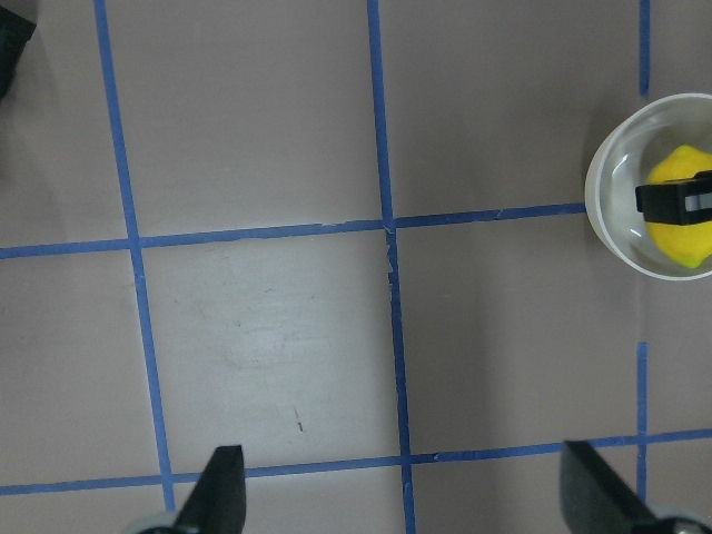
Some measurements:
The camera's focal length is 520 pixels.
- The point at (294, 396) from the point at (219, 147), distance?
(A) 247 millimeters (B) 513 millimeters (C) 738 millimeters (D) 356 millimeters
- A
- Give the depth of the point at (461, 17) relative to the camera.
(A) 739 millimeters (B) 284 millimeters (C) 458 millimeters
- C
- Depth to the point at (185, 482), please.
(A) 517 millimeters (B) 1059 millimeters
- A
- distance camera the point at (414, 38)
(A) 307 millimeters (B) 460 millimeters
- B
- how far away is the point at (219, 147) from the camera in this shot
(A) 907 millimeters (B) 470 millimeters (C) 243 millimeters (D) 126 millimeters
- B
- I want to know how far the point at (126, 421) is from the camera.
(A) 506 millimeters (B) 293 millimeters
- A
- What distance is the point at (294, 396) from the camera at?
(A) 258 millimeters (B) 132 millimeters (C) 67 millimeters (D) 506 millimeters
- D
